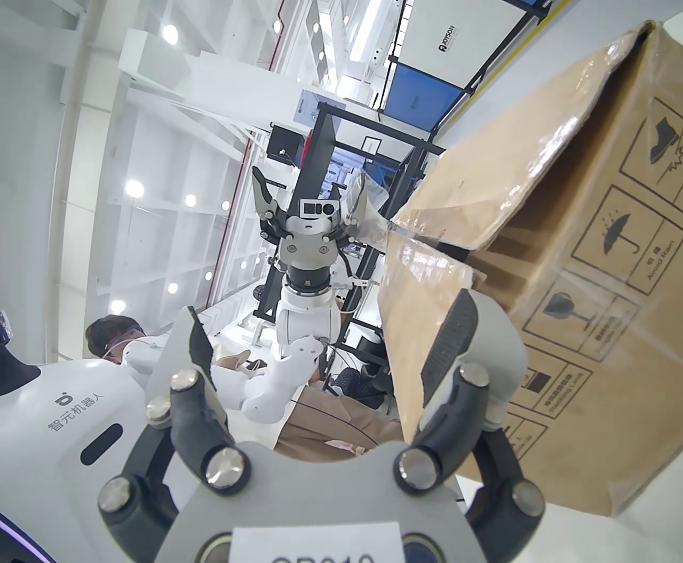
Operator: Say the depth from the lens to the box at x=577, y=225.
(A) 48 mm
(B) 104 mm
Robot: (B) 104 mm
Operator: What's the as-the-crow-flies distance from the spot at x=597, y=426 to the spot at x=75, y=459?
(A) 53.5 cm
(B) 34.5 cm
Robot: (A) 53.5 cm
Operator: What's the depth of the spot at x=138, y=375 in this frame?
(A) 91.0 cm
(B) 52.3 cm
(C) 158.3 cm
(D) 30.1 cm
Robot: (B) 52.3 cm
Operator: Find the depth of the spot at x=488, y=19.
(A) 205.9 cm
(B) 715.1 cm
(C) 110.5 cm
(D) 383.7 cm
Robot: (A) 205.9 cm
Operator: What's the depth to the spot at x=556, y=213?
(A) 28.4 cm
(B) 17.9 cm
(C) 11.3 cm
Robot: (C) 11.3 cm
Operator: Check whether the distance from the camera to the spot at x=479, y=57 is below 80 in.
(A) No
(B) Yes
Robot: (A) No
